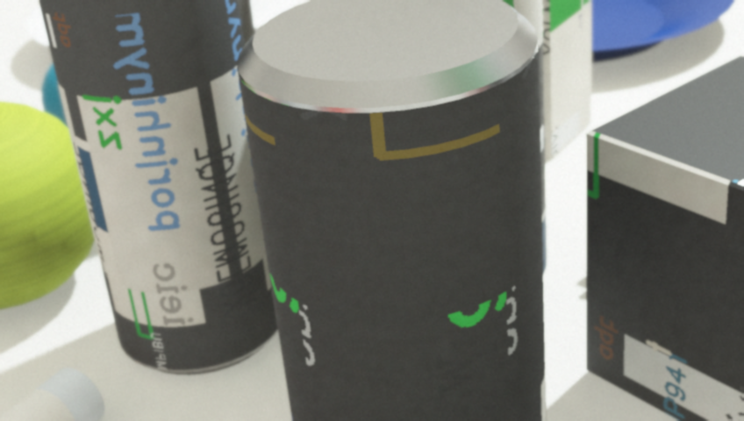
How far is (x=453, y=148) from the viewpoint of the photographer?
0.775 ft

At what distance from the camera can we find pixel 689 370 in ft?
1.008

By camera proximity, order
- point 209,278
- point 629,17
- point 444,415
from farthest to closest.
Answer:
point 629,17, point 209,278, point 444,415

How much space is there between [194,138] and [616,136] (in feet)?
0.367

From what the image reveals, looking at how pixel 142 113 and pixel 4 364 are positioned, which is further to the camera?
pixel 4 364

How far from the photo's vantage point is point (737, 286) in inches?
11.15

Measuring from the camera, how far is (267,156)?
0.250 meters

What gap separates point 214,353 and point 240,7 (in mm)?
139

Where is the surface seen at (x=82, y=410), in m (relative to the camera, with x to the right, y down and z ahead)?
(-0.081, 0.056, 0.327)

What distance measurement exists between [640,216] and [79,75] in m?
0.151

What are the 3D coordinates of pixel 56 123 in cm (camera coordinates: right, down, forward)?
(-10.5, -2.9, 39.1)

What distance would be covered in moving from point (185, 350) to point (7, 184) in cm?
7.7

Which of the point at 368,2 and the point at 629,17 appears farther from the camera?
the point at 629,17

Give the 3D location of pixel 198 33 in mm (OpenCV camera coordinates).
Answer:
(-45, -46, 307)

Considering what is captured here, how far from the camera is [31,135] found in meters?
0.374

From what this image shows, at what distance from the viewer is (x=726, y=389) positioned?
0.299 m

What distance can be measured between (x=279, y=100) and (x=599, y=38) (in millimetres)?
347

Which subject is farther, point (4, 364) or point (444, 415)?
point (4, 364)

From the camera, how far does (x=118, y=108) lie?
12.21 inches

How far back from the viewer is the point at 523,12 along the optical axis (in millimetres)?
328

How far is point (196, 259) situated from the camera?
0.334 metres

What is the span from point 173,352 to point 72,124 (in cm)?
7.4

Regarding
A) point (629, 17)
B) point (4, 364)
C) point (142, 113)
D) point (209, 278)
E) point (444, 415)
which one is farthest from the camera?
point (629, 17)
